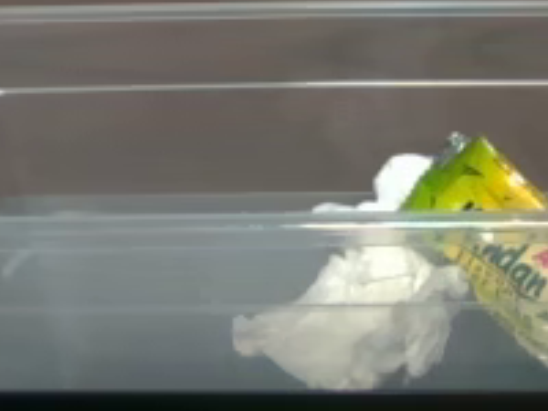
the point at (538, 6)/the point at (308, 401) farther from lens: the point at (538, 6)
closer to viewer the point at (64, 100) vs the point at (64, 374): the point at (64, 374)
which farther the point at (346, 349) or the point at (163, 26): the point at (163, 26)
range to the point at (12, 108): 36.5 centimetres
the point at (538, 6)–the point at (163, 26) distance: 14.1 centimetres
